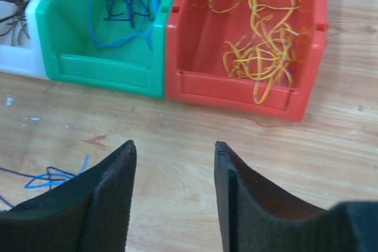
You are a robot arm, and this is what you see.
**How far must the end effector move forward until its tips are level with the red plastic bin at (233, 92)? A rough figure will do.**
4in

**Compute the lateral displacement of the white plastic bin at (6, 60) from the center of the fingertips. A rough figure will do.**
left: 7in

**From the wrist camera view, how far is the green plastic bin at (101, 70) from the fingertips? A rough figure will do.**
7in

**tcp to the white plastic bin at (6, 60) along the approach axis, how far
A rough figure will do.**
6in

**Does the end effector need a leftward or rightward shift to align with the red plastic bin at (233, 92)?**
right

